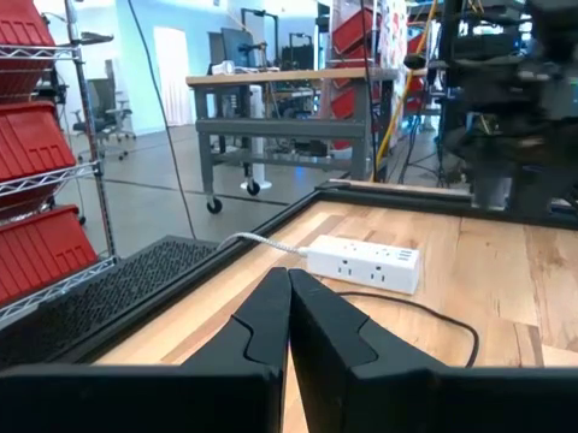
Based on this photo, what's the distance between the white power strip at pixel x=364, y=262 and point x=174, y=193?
About 302 centimeters.
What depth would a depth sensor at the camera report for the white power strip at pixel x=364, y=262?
About 47 centimeters.
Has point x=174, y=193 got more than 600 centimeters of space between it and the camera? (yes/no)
No.
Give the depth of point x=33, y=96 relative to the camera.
About 120 centimeters.
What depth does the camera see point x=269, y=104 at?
About 291 centimeters.
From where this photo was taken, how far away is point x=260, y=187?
About 329 centimeters.
